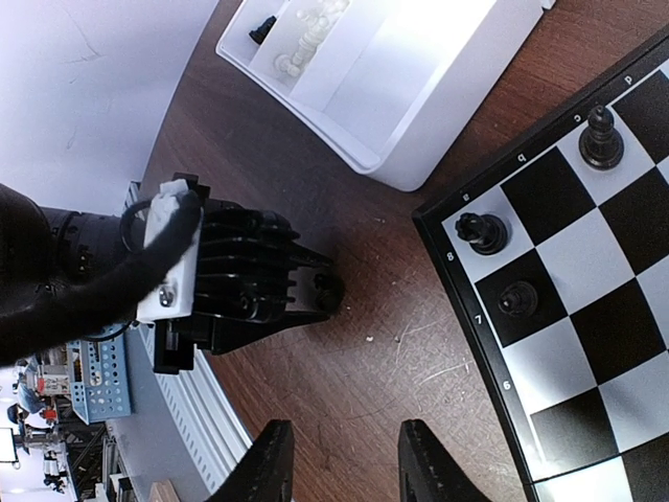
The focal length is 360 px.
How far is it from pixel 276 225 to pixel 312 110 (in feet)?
0.339

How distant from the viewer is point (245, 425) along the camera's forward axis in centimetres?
27.6

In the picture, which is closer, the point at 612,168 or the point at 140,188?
the point at 612,168

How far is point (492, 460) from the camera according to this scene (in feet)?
0.468

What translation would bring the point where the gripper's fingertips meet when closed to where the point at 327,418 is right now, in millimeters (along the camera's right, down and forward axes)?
(-10, 58, 124)

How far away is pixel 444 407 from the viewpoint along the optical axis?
0.542ft

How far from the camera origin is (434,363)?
173 millimetres

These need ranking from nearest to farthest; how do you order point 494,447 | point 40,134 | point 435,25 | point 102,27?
point 494,447 < point 435,25 < point 102,27 < point 40,134

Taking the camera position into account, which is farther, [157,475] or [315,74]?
[157,475]

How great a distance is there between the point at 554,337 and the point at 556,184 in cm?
6.2

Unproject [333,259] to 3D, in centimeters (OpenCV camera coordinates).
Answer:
(-0.4, 0.7, 22.6)

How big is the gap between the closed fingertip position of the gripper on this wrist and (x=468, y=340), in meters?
0.079

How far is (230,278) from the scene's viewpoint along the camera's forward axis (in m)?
0.156

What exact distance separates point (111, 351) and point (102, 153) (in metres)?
0.348

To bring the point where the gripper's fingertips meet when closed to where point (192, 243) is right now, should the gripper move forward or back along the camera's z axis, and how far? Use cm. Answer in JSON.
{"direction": "forward", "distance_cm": 1.8}

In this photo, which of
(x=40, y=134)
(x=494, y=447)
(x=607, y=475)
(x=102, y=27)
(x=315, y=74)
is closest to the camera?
(x=607, y=475)

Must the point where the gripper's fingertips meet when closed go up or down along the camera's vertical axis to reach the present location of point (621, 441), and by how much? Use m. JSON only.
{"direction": "down", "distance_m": 0.021}

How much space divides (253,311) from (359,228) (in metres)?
0.086

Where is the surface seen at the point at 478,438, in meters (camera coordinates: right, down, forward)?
(0.069, 0.095, 0.150)

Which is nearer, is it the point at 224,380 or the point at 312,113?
the point at 312,113

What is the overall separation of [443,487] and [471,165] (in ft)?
0.495

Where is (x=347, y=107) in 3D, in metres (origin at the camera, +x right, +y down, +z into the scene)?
(0.005, -0.095, 0.228)

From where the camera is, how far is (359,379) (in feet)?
0.666

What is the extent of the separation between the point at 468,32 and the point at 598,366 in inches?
5.90

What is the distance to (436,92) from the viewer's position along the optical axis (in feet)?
0.474

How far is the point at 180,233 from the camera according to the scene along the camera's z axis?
0.108m

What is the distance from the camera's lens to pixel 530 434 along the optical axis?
4.75 inches
